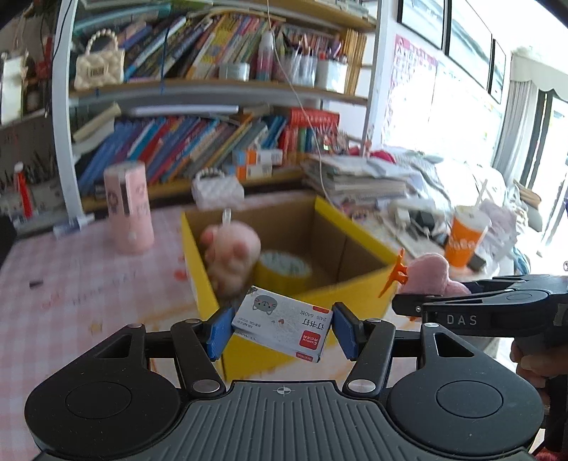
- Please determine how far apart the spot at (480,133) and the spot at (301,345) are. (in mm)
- 3005 mm
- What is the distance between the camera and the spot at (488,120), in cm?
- 201 cm
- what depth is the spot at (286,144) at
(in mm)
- 826 mm
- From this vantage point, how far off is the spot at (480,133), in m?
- 2.01 m
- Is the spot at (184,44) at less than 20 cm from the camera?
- no
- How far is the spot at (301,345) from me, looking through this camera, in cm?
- 13 cm
